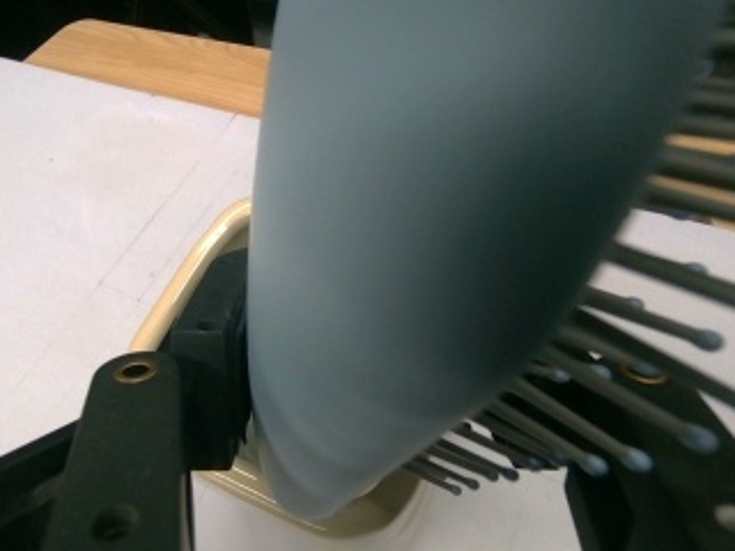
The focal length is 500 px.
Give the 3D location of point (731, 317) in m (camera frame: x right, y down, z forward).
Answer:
(0.162, 0.019, 0.240)

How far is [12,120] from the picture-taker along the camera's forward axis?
1.204ft

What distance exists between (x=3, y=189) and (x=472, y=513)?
35.5cm

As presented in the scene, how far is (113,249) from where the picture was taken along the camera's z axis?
28.7 cm

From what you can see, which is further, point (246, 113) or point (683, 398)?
point (246, 113)

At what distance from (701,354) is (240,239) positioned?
0.672 feet

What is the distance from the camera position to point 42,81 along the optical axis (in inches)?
15.48

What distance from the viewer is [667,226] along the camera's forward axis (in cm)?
27.0

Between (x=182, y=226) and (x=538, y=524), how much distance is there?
23.8 centimetres

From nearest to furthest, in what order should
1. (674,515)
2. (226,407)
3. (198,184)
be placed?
(674,515), (226,407), (198,184)

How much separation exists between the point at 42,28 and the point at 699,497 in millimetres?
1464

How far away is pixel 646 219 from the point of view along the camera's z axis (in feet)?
0.896

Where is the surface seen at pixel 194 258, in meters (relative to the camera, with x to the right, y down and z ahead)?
(-0.051, -0.005, 0.143)

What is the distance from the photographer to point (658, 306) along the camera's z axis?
9.62 inches

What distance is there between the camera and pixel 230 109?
37.9cm

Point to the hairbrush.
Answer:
(430, 230)

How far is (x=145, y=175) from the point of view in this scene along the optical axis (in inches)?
12.62

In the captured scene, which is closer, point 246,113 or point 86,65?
point 246,113
